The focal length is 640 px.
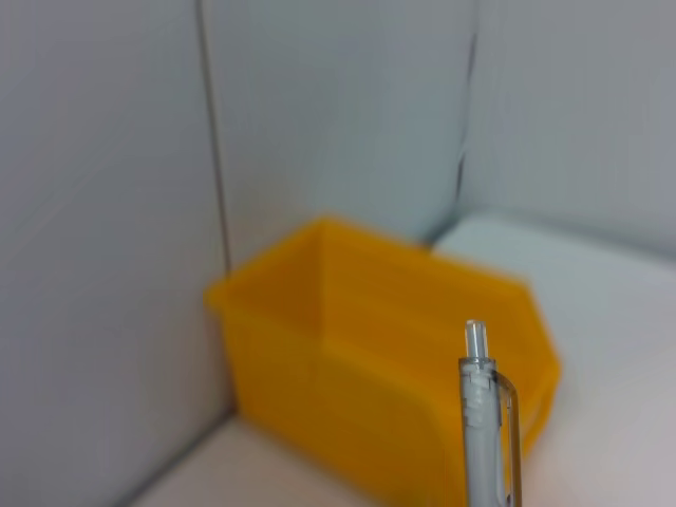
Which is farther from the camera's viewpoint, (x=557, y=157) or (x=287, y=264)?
(x=557, y=157)

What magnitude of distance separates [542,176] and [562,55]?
0.449ft

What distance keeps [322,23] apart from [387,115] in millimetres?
140

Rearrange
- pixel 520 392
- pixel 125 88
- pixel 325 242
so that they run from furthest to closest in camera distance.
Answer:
pixel 325 242
pixel 520 392
pixel 125 88

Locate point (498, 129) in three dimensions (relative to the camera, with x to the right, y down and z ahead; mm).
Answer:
(193, -147, 748)

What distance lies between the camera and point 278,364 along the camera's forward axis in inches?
17.06

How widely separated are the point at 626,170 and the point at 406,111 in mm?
253

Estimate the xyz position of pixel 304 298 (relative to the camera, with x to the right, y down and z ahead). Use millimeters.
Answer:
(-22, 35, 529)

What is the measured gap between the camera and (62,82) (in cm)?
32.8

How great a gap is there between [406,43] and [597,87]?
220 millimetres

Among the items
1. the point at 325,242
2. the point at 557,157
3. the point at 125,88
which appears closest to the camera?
the point at 125,88

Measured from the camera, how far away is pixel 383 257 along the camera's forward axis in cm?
49.6

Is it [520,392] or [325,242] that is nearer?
[520,392]

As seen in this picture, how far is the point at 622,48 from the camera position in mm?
641

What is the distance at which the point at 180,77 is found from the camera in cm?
38.8

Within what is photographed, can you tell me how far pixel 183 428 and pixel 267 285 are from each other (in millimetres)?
121

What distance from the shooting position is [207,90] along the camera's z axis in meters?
0.409

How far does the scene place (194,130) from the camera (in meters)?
0.409

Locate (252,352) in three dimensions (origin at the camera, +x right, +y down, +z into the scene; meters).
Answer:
(-0.054, 0.067, 0.449)

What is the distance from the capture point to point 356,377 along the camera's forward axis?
383 mm

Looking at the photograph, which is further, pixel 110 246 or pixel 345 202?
pixel 345 202

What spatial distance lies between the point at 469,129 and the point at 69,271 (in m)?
0.533

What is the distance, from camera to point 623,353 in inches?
22.06
